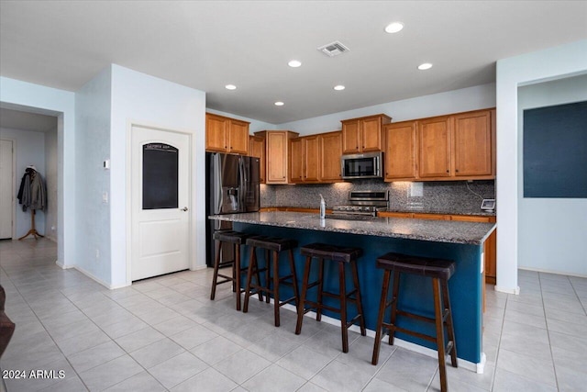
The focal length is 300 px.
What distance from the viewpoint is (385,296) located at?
193 centimetres

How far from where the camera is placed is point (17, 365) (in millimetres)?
1972

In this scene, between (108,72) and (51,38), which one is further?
(108,72)

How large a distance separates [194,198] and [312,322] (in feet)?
8.45

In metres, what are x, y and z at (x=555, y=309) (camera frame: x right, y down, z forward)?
(2.53, 1.10, 2.88)

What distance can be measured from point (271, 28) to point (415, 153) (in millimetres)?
2911

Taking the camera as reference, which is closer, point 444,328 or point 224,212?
point 444,328

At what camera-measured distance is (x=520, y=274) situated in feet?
13.6

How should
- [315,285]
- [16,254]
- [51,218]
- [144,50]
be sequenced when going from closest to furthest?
[315,285], [144,50], [16,254], [51,218]

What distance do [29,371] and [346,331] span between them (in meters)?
2.09

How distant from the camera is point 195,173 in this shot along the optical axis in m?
4.36

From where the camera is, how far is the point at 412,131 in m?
4.60

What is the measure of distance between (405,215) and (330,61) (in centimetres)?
247

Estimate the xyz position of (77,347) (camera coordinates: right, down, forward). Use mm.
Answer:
(-1600, 1121, 2213)

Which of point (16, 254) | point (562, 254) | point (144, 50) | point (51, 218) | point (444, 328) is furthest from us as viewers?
point (51, 218)

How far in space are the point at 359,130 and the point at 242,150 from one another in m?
2.06

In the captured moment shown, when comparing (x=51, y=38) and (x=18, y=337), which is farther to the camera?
(x=51, y=38)

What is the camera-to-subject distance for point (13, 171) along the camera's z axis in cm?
713

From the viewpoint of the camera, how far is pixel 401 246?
2199mm

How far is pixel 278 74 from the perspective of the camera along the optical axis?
3.84m

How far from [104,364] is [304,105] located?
4.48m

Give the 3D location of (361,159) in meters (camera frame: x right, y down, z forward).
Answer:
(1.16, -0.62, 5.07)

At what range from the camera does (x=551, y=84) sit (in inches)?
161
